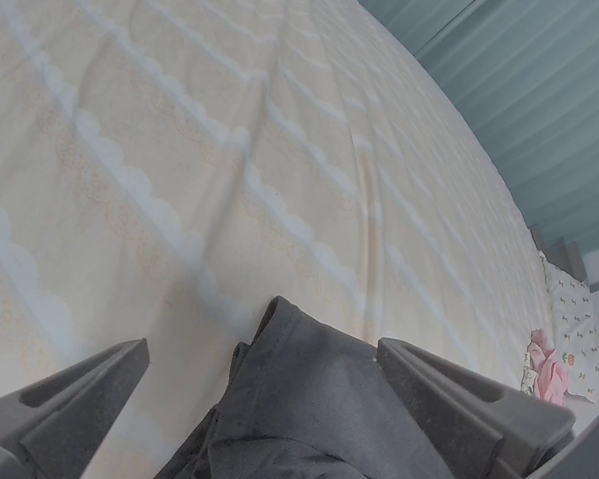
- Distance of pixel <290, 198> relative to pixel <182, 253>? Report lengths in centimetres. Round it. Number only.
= 9
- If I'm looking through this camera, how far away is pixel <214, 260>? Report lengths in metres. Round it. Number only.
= 0.14
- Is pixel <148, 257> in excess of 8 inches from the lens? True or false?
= false
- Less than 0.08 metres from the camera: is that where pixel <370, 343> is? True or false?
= false
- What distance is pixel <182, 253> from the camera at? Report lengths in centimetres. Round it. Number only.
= 13
